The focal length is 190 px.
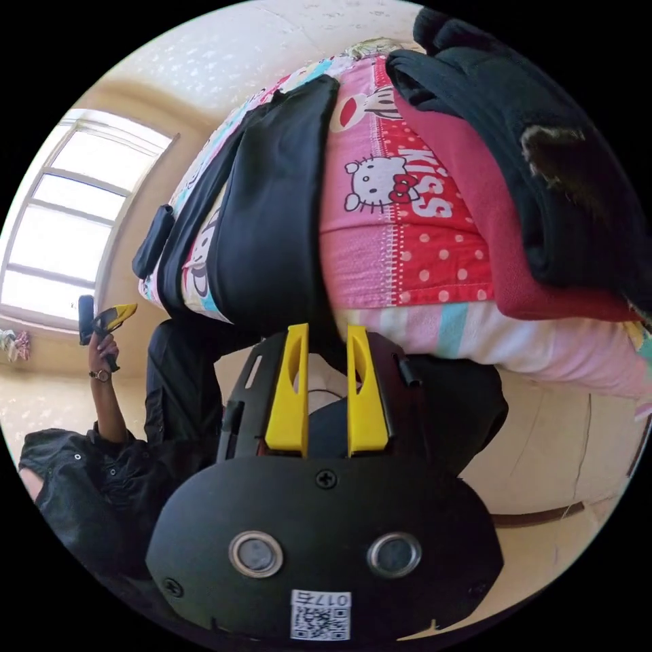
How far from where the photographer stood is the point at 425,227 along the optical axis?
13.4cm

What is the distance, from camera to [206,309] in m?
0.326

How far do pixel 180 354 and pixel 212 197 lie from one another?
1.410 ft

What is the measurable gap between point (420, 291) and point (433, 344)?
0.049 m

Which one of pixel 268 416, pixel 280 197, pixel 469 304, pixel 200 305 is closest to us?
pixel 268 416

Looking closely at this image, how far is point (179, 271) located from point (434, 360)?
20.93 inches

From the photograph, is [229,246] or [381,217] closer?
[381,217]

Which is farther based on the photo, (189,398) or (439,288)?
(189,398)

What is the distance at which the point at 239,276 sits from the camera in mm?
240

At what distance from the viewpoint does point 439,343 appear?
0.485 ft

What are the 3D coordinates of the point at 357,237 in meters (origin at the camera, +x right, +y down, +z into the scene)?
(0.029, -0.087, 0.160)

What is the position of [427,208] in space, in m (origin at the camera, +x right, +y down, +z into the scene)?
(0.089, -0.109, 0.133)

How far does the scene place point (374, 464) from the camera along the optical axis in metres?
0.047

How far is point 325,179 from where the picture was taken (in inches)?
7.15

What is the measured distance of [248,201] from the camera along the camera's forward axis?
0.247 meters

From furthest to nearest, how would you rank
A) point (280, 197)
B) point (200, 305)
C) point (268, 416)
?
1. point (200, 305)
2. point (280, 197)
3. point (268, 416)

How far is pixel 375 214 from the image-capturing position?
0.150 metres

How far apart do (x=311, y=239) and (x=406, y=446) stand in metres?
0.186

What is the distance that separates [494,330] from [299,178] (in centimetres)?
27.4

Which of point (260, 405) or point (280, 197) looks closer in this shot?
point (260, 405)

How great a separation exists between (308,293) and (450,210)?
158mm

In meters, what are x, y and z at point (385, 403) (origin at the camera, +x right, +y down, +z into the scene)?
(0.024, 0.029, 0.071)

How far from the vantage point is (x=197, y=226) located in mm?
355
